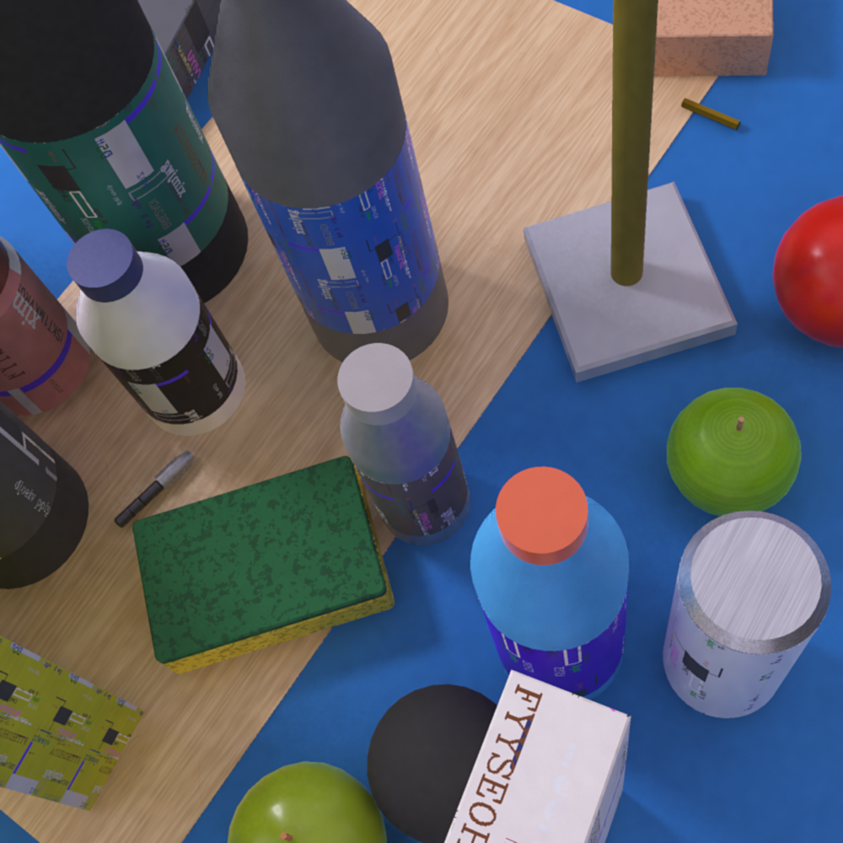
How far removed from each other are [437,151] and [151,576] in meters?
0.291

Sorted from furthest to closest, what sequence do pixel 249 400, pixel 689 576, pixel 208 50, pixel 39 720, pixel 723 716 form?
pixel 208 50 > pixel 249 400 > pixel 723 716 > pixel 39 720 > pixel 689 576

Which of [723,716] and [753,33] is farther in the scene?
[753,33]

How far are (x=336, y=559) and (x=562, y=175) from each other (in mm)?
256

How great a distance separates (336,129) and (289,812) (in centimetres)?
27.3

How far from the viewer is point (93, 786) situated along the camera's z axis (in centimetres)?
54.4

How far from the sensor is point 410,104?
693mm

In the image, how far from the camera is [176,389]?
22.68 inches

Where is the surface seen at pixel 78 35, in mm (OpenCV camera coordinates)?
(-139, -156, 477)

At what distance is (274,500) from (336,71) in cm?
21.7

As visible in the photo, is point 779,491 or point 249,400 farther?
point 249,400

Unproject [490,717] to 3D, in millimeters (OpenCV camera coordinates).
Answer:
(29, 123, 491)

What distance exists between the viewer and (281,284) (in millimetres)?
655

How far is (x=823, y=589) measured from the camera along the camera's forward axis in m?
0.414

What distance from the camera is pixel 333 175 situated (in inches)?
18.56

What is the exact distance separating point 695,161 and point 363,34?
0.264 meters

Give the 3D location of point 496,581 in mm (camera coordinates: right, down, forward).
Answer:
(27, 57, 417)

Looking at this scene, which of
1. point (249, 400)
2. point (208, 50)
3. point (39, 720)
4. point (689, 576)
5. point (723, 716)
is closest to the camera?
point (689, 576)

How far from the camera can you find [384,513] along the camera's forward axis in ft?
1.812

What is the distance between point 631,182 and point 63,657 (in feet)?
1.168

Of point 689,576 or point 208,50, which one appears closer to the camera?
point 689,576

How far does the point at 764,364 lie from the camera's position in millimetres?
596

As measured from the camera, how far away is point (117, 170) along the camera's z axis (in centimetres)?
54.4
